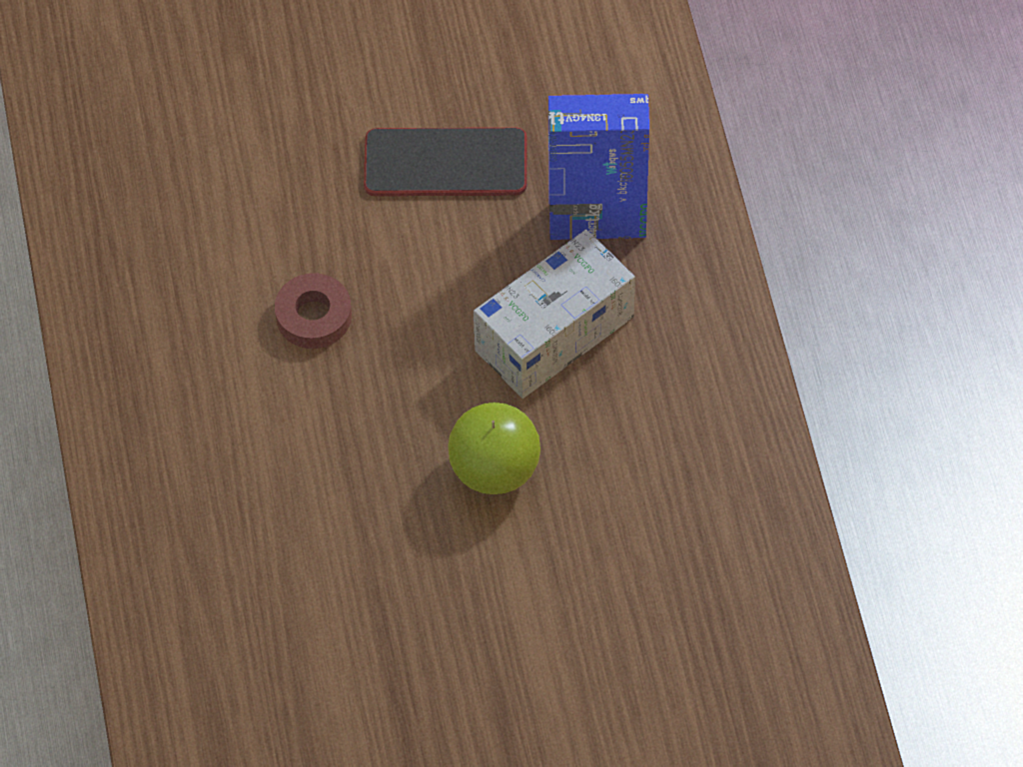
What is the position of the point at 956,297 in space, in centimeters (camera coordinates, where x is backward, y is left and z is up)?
(-426.0, -51.3, 10.0)

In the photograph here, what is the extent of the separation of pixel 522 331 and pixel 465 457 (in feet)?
0.44

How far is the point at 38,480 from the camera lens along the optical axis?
4.15m

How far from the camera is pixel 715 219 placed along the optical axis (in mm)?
3429

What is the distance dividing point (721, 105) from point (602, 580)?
4.195 ft

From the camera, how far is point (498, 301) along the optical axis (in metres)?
3.30

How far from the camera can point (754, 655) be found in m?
3.20

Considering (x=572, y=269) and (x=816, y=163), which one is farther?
(x=816, y=163)

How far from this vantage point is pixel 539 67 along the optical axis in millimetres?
3520

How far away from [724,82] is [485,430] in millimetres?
1283

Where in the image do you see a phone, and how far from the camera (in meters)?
(445, 162), 3.456 meters

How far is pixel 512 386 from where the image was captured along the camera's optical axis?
10.941 ft

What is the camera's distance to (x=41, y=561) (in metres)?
4.10

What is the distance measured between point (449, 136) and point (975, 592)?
3.098ft

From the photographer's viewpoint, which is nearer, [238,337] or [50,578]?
[238,337]

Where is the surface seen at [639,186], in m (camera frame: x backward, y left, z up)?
(-3.345, -0.116, 0.179)

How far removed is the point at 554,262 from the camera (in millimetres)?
3324

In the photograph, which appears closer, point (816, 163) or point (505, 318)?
point (505, 318)
